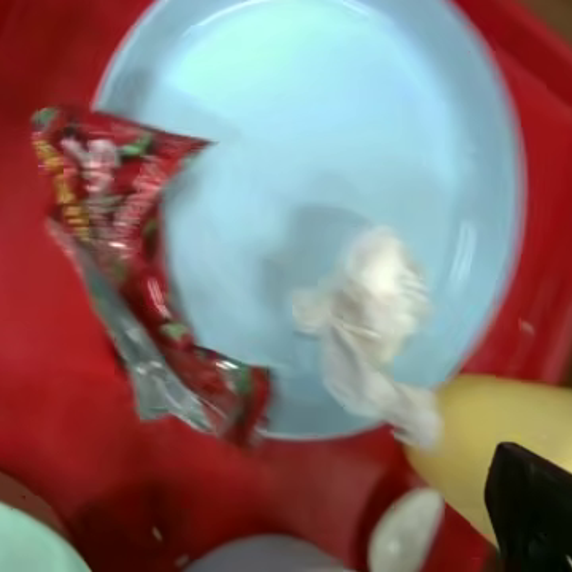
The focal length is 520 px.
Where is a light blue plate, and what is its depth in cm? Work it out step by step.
Position in the image: (342, 92)
Endpoints: (171, 253), (511, 111)
Size in pixels = sqrt((511 - 171)^2 + (253 - 111)^2) = 368 px
Real size ≈ 15.6 cm
Distance = focal length * real size / size in pixels = 520 * 15.6 / 368 = 22.0 cm
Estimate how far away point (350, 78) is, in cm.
21.3
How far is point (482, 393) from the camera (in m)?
0.217
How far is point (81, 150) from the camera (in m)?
0.148
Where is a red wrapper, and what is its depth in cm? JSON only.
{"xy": [112, 159], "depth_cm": 15.1}
